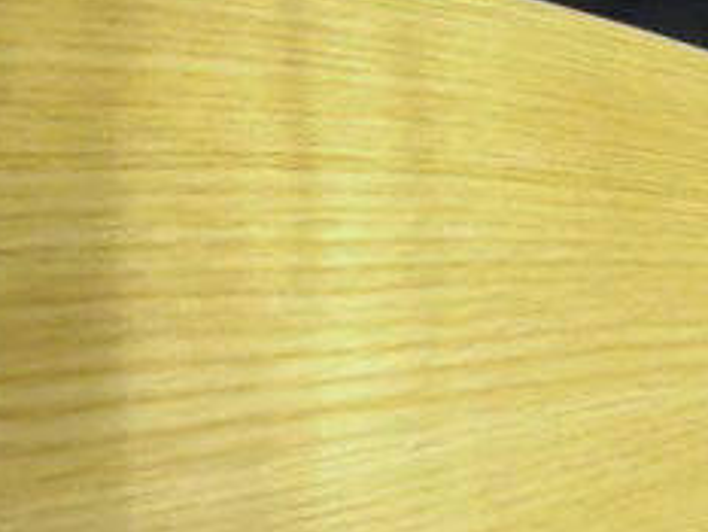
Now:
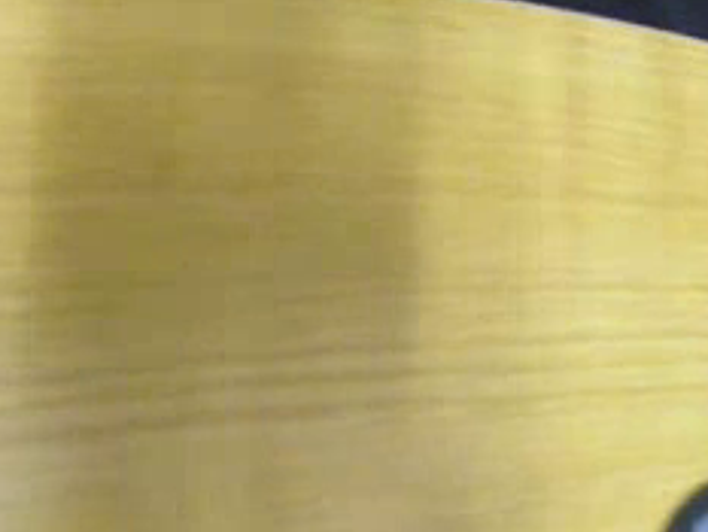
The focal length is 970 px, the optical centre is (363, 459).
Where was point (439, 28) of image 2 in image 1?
out of view
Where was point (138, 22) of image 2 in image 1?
out of view
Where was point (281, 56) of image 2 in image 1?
out of view
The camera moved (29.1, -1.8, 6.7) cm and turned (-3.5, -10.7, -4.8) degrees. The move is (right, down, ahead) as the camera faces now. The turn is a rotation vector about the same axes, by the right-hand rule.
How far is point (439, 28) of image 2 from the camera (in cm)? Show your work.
Same point in image 1: out of view, so can't triangulate
Depth ≈ 21.5 cm
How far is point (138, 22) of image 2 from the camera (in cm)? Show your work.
Same point in image 1: out of view, so can't triangulate
Depth ≈ 18.5 cm
